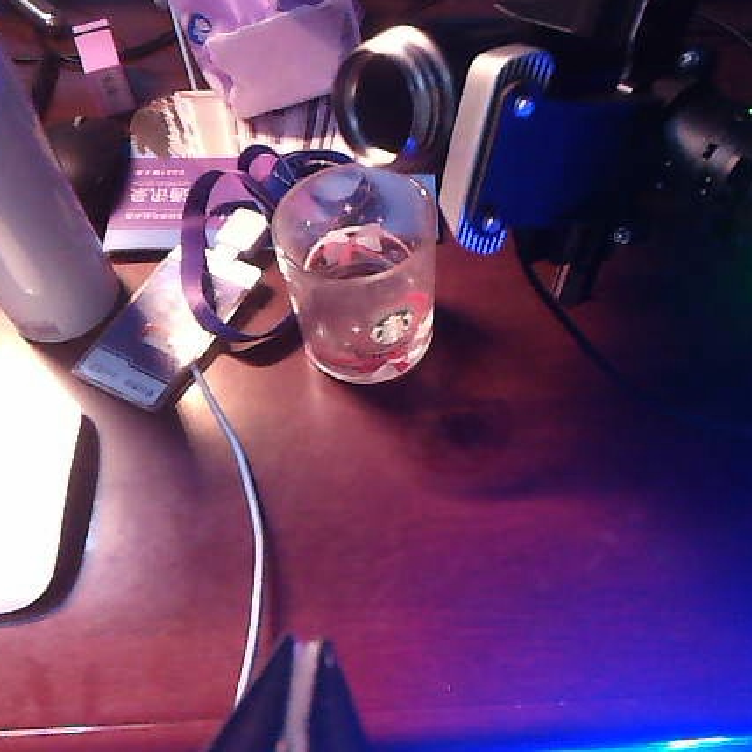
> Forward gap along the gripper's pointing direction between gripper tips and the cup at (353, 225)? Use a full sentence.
The cup at (353, 225) lies ahead of the gripper tips, along the gripper axis, by 29.7 centimeters.
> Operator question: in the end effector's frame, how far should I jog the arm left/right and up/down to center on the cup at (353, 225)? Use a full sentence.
The in-plane displacement from the gripper axis to the cup at (353, 225) amounts to 0.7 centimeters left and 6.1 centimeters down.
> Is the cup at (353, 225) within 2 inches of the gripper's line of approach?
no
